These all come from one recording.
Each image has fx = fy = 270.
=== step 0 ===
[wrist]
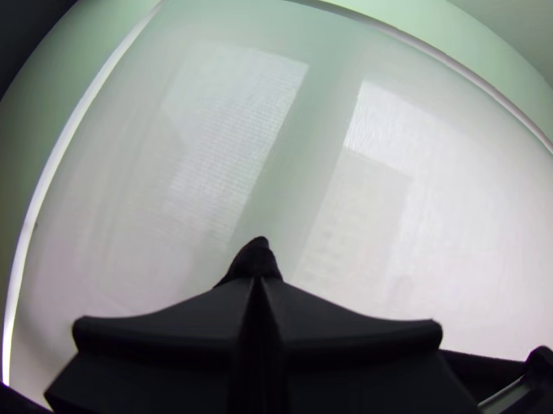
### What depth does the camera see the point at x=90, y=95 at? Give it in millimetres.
502 millimeters

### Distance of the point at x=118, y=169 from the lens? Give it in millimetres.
470 millimeters

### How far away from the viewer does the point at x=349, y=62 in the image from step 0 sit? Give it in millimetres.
506 millimeters

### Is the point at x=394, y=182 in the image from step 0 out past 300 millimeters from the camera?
Yes

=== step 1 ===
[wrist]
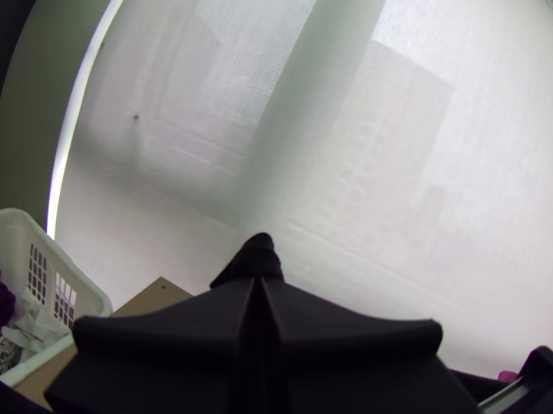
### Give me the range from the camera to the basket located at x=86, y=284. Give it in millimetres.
371 millimeters

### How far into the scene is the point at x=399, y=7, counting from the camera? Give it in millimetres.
373 millimeters

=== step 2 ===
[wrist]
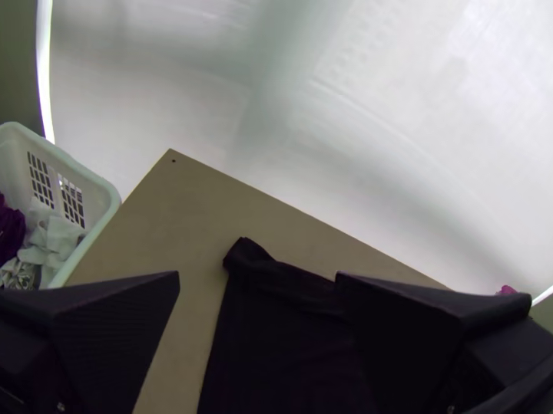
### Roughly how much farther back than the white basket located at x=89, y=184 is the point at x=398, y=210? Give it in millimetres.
153 millimeters

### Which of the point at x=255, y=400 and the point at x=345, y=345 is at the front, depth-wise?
The point at x=255, y=400

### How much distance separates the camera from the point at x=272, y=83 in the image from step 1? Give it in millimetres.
444 millimeters

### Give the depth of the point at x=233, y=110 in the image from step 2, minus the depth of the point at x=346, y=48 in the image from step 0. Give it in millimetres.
-76 millimeters

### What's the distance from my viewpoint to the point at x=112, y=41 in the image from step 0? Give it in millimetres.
537 millimeters

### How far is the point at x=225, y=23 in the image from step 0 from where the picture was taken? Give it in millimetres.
539 millimeters

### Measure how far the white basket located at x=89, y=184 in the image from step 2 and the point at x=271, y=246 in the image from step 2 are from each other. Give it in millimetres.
327 millimeters

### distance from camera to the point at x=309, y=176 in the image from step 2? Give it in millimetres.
509 millimeters

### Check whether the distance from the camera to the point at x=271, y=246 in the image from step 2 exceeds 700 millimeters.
No

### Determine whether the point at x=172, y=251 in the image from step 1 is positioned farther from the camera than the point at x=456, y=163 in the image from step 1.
Yes

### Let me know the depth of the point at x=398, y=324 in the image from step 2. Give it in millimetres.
65 millimeters

